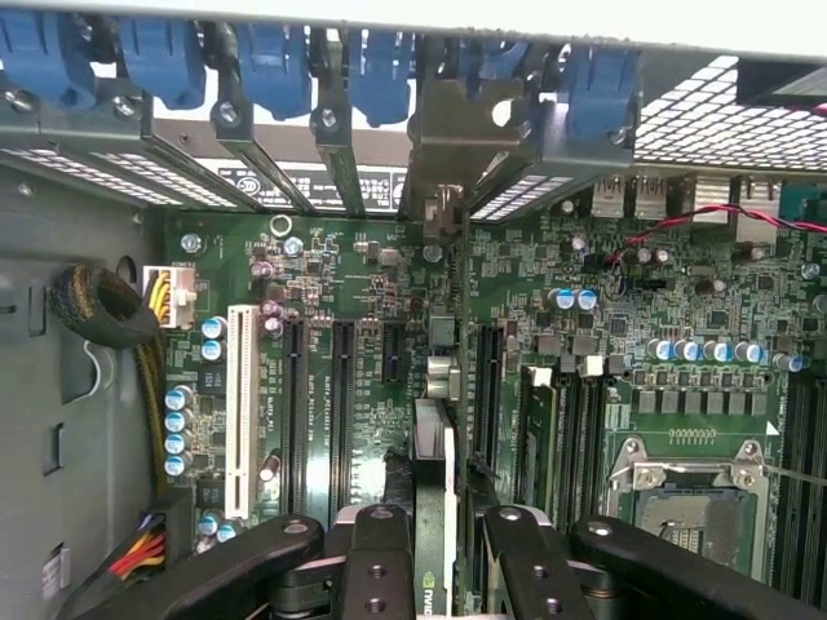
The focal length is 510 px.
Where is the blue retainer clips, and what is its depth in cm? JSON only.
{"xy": [278, 58], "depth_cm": 8.9}
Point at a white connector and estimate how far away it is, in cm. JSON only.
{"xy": [239, 407], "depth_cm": 20.3}
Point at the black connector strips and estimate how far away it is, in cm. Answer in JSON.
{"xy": [343, 402], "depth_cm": 21.7}
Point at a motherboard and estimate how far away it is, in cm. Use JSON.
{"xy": [324, 277], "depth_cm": 21.4}
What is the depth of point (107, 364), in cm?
17.4
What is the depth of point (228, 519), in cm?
21.3
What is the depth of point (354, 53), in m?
0.090
